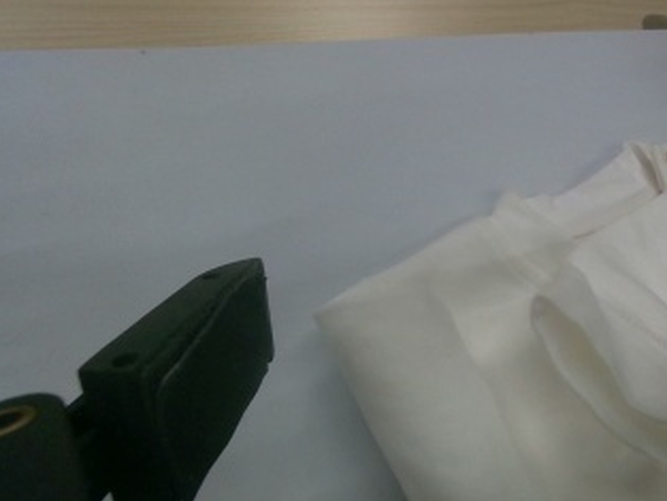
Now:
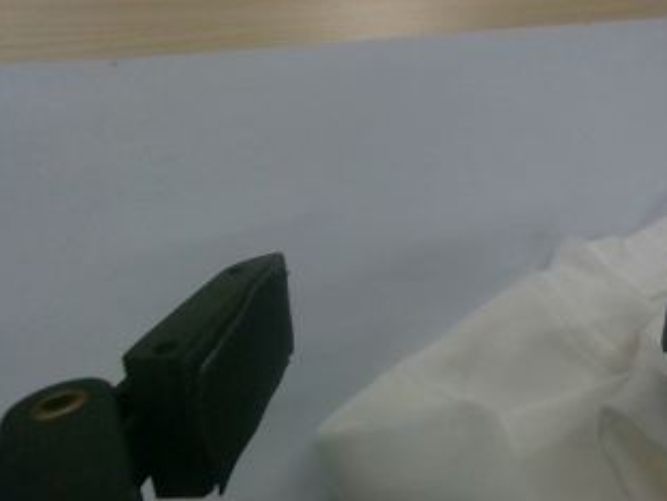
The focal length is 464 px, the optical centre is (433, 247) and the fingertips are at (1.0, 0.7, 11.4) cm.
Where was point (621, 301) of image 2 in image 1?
[547, 236]
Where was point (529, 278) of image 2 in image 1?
[477, 220]
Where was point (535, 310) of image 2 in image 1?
[481, 242]
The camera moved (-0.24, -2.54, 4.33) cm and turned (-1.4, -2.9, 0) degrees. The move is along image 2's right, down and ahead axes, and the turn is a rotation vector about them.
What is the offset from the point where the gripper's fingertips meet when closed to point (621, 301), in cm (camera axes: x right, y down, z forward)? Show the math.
In image 1: (547, 236)
Lens distortion: small
With the camera's turn undone = (547, 236) rotated by (1.4, 2.9, 0) degrees = (572, 224)
Parallax in y = 224 − 301 = -77 px
Pixels from centre = 224 − 247 = -23 px
Depth = (focal length × move down − pixels from centre × move ahead) / parallax = (464 × (-2.54) − (-23) × 4.33) / (-77) = (-1178.56 − (-99.59)) / (-77) = -1078.97 / (-77) = 14.0 cm
Right of the camera = (x − centre x) × depth / focal length = (621 − 433) × 14.0 / 464 = 5.7 cm
Down from the camera = (y − centre y) × depth / focal length = (301 − 247) × 14.0 / 464 = 1.6 cm
Offset = (right, down, depth) − fingertips = (5.7, 1.6, 14.0) − (1.0, 0.7, 11.4) = (4.7, 0.9, 2.6) cm
Between the fingers? no
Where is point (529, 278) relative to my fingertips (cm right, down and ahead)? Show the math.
In image 1: (477, 220)
Lens distortion: small
With the camera's turn undone = (477, 220) rotated by (1.4, 2.9, 0) degrees = (501, 208)
Parallax in y = 208 − 278 = -70 px
Pixels from centre = 208 − 247 = -39 px
Depth = (focal length × move down − pixels from centre × move ahead) / parallax = (464 × (-2.54) − (-39) × 4.33) / (-70) = (-1178.56 − (-168.87)) / (-70) = -1009.69 / (-70) = 14.4 cm
Right of the camera = (x − centre x) × depth / focal length = (529 − 433) × 14.4 / 464 = 3.0 cm
Down from the camera = (y − centre y) × depth / focal length = (278 − 247) × 14.4 / 464 = 1.0 cm
Offset = (right, down, depth) − fingertips = (3.0, 1.0, 14.4) − (1.0, 0.7, 11.4) = (2.0, 0.3, 3.0) cm
Between the fingers? no
